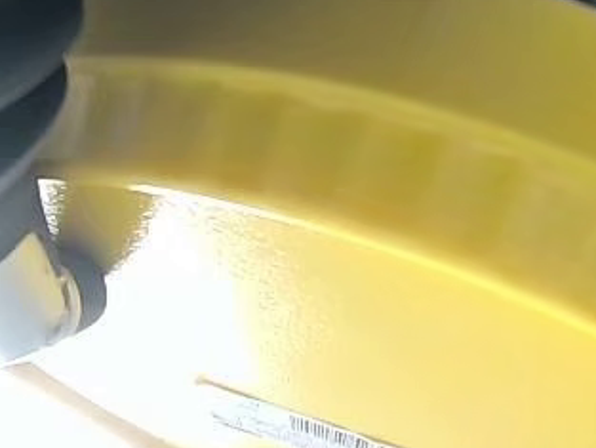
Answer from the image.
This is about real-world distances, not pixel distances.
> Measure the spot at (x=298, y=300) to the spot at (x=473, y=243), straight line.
63 millimetres
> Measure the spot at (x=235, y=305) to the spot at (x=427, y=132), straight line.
78 millimetres
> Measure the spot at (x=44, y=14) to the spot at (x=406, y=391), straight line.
108 millimetres
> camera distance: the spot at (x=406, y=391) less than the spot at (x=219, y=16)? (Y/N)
N
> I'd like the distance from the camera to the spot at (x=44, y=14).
56 millimetres
